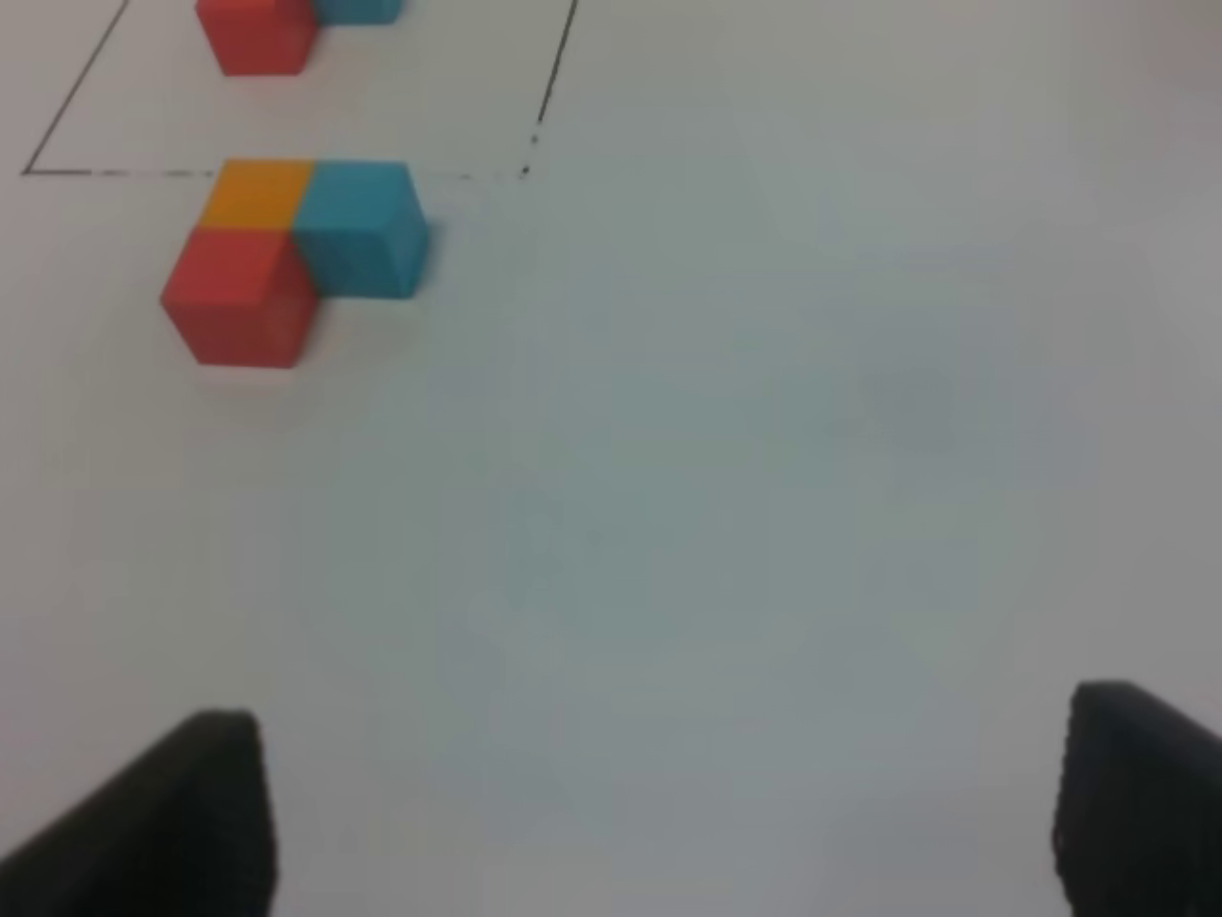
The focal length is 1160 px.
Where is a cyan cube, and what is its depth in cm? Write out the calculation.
Location: (358, 228)
Edges: (359, 163), (359, 297)
Size in the image = 297 - 163 = 134 px
Real size ≈ 5.4 cm
Distance from the camera = focal length * real size / size in the image = 1160 * 5.4 / 134 = 46.7 cm
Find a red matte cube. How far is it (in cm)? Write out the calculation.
Location: (239, 297)
Edges: (163, 294), (317, 301)
Size in the image = sqrt((317 - 163)^2 + (301 - 294)^2) = 154 px
Real size ≈ 6.0 cm
Distance from the camera = focal length * real size / size in the image = 1160 * 6.0 / 154 = 45.2 cm
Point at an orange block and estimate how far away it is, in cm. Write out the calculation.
Location: (256, 191)
Edges: (213, 193), (303, 196)
Size in the image = sqrt((303 - 213)^2 + (196 - 193)^2) = 90 px
Real size ≈ 3.9 cm
Distance from the camera = focal length * real size / size in the image = 1160 * 3.9 / 90 = 50.3 cm
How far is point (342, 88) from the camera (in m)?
0.574
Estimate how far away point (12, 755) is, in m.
0.380
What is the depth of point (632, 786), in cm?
35.7
